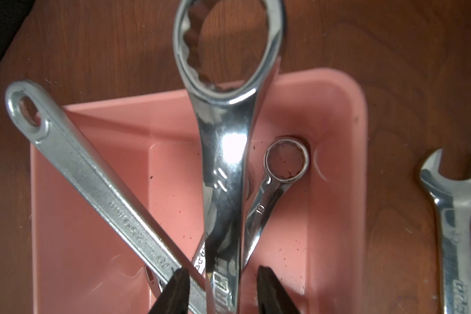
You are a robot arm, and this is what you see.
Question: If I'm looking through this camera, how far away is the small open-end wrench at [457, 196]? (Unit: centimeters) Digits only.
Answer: 11.2

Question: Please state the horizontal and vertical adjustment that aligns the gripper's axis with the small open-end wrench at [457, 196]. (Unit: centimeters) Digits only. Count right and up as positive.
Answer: +12.8, +2.4

